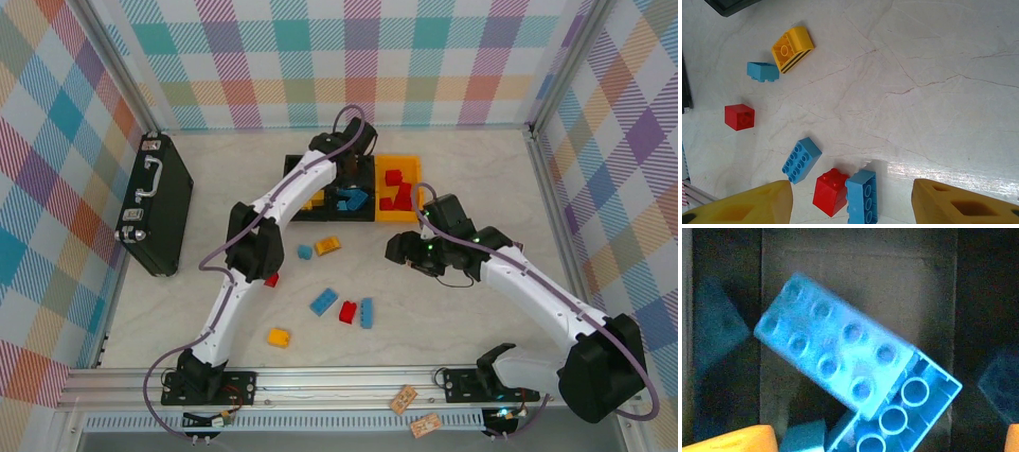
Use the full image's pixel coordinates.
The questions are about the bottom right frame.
Input: Does the studs-up blue brick near (834, 344) appear on the left or right relative to the tool tip?
(a) left
(b) right
Output: (a)
Input: Is 0.08 m more than the distance from the fingertips to the upturned brick near (895, 431)?
(a) Yes
(b) No
Output: (a)
Input: Vertical offset of the studs-up blue brick near (834, 344) w.r.t. gripper axis, tool frame.
Output: up: 0.004 m
Input: Would the gripper still be short of the studs-up blue brick near (834, 344) after advancing 0.02 m in the direction it points?
(a) No
(b) Yes
Output: (b)
